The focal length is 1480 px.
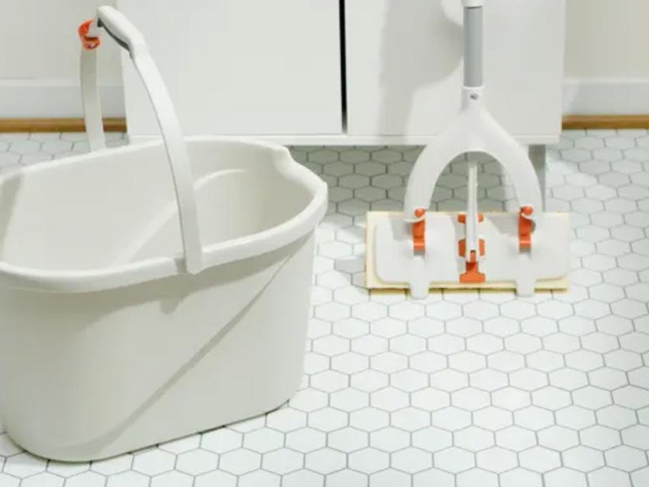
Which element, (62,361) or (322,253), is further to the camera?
(322,253)

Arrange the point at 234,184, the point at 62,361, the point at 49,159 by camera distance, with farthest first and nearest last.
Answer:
the point at 49,159
the point at 234,184
the point at 62,361

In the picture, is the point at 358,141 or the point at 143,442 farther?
the point at 358,141

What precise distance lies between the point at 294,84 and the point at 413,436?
0.62 m

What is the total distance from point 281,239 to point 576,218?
2.53ft

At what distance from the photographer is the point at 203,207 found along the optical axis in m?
2.06

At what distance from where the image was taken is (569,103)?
270 cm

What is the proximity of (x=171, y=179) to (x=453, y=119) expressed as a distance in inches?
16.7

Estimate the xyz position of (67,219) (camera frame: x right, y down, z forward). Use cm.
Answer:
(-35, -3, 200)

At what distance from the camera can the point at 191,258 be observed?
169 centimetres

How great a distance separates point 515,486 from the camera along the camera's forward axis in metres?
1.78

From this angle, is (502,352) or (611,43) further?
(611,43)

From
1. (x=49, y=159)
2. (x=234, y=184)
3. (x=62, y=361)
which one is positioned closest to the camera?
(x=62, y=361)

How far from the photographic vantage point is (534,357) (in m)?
2.03

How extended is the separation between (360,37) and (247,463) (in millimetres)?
691

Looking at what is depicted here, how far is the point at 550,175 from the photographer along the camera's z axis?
253 cm

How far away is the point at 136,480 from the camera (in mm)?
1817

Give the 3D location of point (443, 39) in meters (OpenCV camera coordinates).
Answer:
(0.18, -0.30, 2.18)

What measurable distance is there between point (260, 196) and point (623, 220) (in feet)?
2.15

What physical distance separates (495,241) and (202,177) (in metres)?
0.46

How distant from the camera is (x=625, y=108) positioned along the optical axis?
2699mm

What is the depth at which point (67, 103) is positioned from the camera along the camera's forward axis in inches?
108

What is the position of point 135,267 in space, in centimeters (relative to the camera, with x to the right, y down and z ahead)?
(-22, 3, 169)
